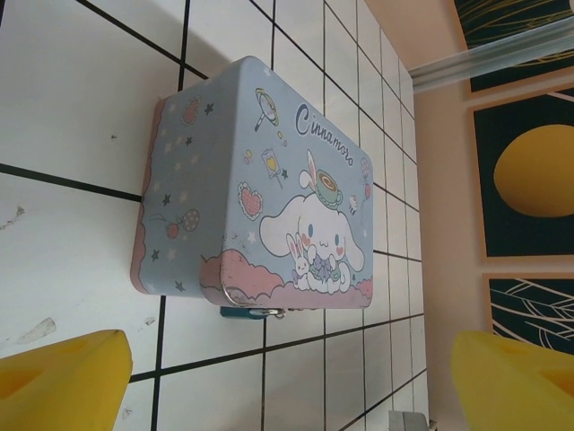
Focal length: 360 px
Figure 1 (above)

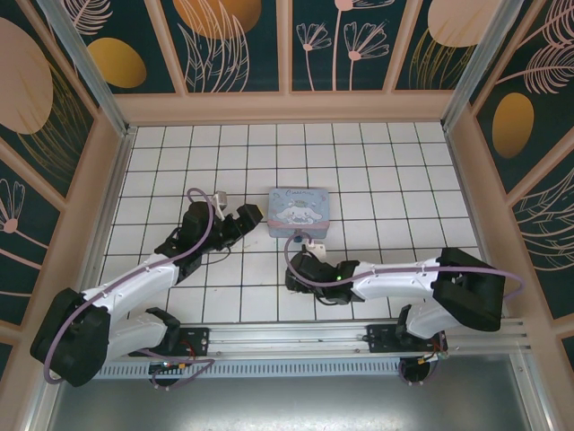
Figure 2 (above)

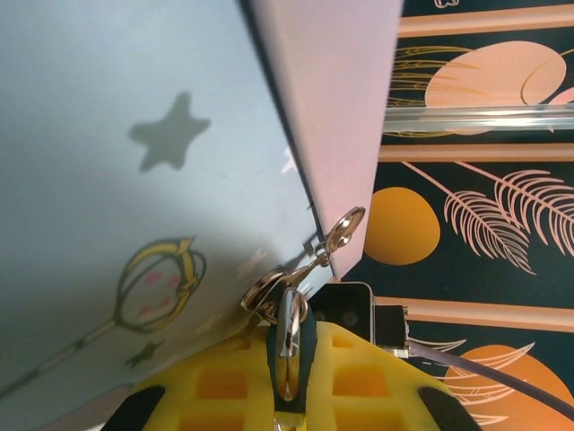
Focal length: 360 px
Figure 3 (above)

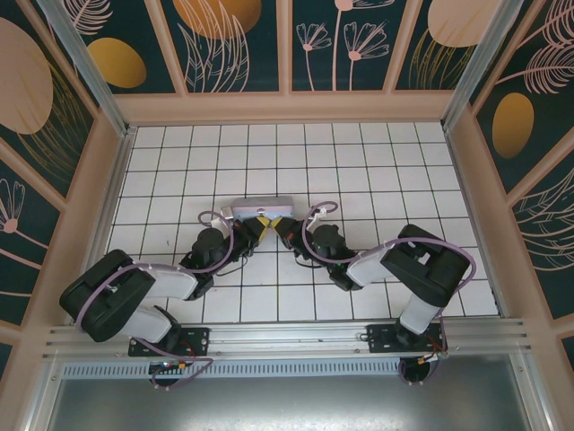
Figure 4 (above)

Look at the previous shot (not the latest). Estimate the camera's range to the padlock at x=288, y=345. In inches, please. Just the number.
2.6
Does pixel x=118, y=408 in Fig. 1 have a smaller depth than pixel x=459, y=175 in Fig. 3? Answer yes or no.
yes
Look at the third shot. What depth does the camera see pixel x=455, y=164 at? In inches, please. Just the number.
31.1
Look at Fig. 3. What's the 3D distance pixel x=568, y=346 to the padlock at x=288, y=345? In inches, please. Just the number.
31.8
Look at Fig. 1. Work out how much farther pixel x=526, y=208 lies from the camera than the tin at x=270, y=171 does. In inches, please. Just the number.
18.7
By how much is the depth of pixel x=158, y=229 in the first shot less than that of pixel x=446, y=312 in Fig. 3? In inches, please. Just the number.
20.1
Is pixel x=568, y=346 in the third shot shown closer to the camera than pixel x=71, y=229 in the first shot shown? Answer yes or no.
no
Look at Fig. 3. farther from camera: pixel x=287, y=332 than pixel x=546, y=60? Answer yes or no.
no
